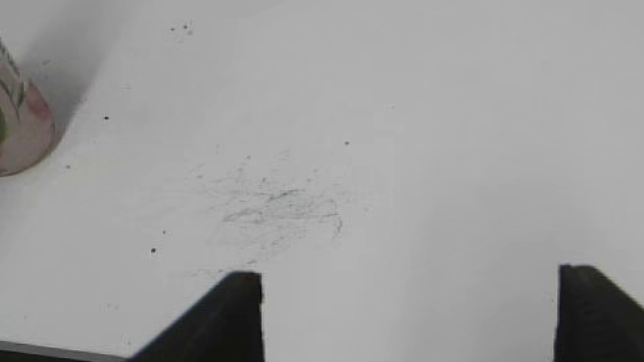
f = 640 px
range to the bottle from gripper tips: 0.380 meters.
